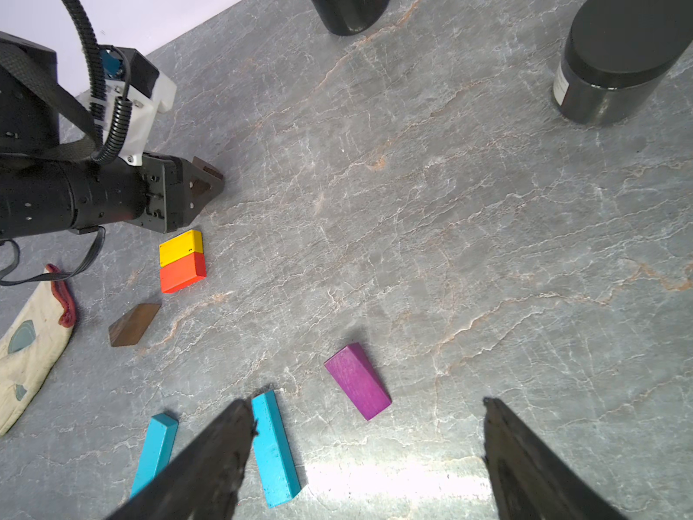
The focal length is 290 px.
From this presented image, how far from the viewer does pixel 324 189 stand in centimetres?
32.8

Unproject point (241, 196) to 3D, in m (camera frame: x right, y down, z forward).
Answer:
(-0.132, -0.076, 0.375)

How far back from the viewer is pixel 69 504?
1.338 ft

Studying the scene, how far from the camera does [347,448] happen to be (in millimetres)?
274

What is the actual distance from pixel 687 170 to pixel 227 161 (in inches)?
18.13

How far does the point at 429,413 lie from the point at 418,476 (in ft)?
0.16

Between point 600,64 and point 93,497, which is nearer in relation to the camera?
point 600,64

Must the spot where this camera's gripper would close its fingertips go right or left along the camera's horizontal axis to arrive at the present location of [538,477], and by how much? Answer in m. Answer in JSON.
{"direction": "right", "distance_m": 0.037}

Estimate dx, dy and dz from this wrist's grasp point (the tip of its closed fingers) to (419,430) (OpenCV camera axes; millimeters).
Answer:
(57, 88, 155)

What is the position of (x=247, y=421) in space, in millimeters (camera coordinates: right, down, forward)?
(-32, 48, 97)

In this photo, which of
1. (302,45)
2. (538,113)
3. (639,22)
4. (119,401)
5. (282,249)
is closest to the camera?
(639,22)

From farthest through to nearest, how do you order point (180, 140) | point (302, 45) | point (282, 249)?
point (180, 140)
point (302, 45)
point (282, 249)

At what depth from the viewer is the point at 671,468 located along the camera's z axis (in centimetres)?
18.6

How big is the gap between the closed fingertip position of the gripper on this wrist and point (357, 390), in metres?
0.18

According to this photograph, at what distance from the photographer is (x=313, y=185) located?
0.34m

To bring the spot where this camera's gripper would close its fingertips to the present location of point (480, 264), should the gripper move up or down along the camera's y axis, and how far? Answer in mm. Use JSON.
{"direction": "up", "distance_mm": 45}

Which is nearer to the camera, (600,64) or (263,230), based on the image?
(600,64)

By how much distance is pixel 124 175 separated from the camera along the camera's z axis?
0.26 metres

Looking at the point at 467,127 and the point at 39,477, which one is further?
the point at 39,477

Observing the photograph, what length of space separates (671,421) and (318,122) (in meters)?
0.40

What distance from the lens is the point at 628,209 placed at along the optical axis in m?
0.21

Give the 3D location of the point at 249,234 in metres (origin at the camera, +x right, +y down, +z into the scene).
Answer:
(-0.117, -0.030, 0.360)

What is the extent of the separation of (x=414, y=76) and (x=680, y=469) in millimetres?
368

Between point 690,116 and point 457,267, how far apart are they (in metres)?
0.20

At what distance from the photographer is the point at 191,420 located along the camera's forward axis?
35.0 cm

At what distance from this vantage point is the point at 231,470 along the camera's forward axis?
87mm

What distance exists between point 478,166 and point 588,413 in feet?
0.67
